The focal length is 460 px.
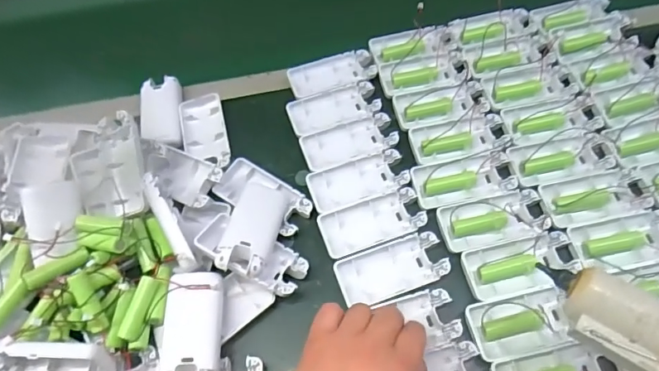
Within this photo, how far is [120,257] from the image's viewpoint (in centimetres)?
39.7

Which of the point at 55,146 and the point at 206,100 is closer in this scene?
the point at 55,146

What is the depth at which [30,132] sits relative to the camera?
1.520 ft

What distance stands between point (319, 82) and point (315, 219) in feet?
0.571

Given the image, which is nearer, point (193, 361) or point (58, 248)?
point (193, 361)

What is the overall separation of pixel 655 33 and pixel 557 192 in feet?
0.786

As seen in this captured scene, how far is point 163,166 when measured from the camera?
46.2cm

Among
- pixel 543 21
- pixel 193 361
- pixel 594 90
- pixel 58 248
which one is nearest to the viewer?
pixel 193 361

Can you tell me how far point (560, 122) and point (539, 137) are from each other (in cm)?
3.2

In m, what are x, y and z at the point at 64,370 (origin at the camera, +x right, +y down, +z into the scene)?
(-0.215, 0.150, 0.375)

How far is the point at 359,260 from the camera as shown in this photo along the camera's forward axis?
41.2cm

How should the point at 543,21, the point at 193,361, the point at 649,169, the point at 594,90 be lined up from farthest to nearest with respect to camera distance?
the point at 543,21
the point at 594,90
the point at 649,169
the point at 193,361

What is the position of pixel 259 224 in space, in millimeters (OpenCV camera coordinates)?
(-60, 34, 399)

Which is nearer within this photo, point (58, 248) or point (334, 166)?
point (58, 248)

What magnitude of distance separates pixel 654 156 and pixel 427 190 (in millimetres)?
222

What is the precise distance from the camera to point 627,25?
0.522m

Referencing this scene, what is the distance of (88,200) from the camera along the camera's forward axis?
42.7 centimetres

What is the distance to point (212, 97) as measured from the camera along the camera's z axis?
19.50 inches

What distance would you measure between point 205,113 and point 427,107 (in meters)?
0.237

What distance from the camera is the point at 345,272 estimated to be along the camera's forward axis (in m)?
0.405

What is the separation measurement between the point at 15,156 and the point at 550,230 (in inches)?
19.36

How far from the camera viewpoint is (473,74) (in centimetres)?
50.4

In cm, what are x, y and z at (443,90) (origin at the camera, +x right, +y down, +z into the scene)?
(12.2, -10.2, 49.6)
